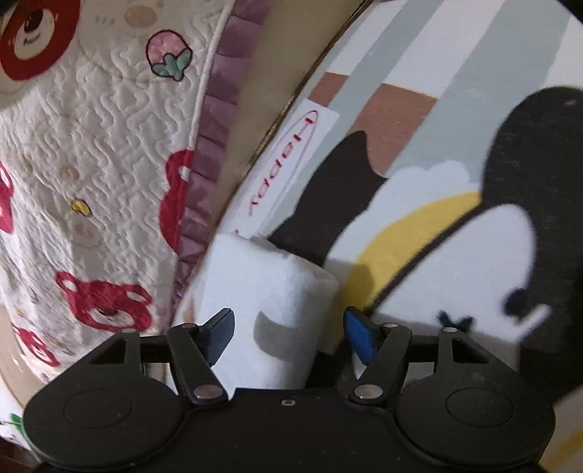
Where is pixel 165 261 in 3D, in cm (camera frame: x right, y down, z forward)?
(-23.0, 1.7, 47.5)

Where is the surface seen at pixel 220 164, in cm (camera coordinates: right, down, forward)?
(-10.0, -13.0, 38.2)

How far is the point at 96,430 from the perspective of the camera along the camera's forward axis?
35 mm

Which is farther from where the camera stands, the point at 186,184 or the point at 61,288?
the point at 61,288

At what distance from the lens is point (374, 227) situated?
0.171 m

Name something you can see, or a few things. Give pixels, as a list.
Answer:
- white garment (270,287)

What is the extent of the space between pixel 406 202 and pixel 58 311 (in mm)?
770

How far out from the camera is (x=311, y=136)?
0.930 feet

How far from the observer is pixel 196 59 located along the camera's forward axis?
0.892 feet

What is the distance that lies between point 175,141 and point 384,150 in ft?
0.959

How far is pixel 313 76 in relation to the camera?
1.048 feet

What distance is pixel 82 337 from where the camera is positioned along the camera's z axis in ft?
1.910

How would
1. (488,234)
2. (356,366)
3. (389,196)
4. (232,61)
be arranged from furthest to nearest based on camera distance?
(232,61) → (389,196) → (356,366) → (488,234)

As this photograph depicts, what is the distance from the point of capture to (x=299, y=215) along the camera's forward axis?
0.250m

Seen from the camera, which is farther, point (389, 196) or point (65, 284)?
point (65, 284)

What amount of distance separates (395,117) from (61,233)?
1.787ft

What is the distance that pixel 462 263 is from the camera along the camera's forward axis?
11.4 centimetres

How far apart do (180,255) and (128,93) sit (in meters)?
0.299
